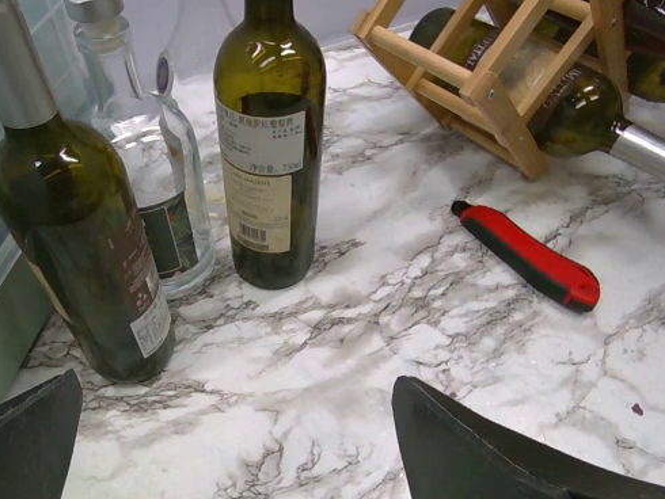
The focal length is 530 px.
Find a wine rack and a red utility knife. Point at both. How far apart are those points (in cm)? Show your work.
Wine rack: pixel (600, 19), depth ≈ 40.2 cm
Red utility knife: pixel (558, 277), depth ≈ 44.5 cm
Difference in the image plane ≈ 19.4 cm
Depth difference = 44.5 - 40.2 = 4.3 cm
Distance = √(difference in the image plane² + depth difference²) = √(19.4² + 4.3²) = 19.9 cm
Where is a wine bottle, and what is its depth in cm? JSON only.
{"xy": [60, 191], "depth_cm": 27.2}
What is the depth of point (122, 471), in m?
0.385
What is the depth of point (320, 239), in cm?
51.0
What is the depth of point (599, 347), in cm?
42.9
